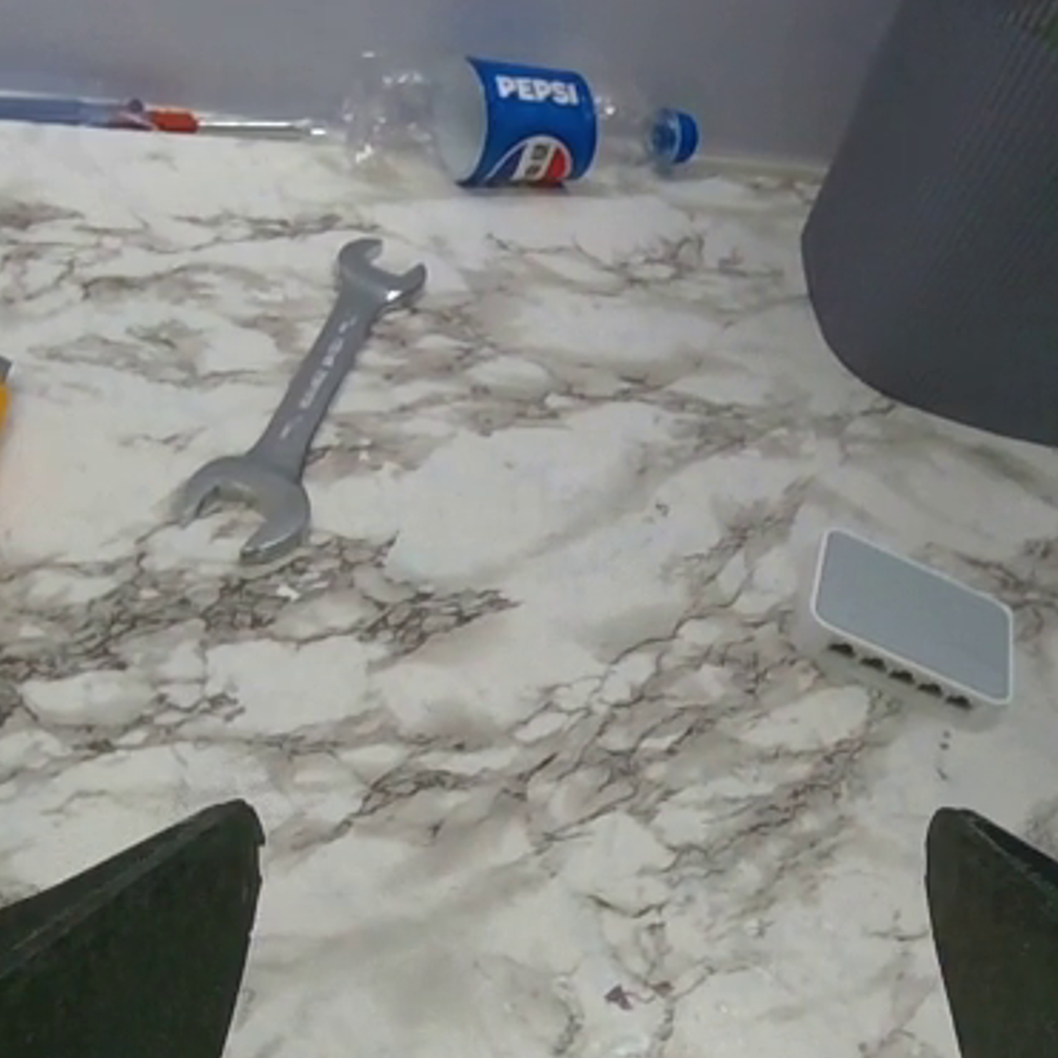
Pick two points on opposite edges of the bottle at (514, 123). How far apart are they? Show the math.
Actual span: about 22.1 cm
Edge pixels: (343, 119), (696, 128)
Span in the image = sqrt((696 - 343)^2 + (128 - 119)^2) = 353 px
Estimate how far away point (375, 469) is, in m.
0.481
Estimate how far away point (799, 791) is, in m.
0.460
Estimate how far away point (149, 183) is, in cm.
54.0
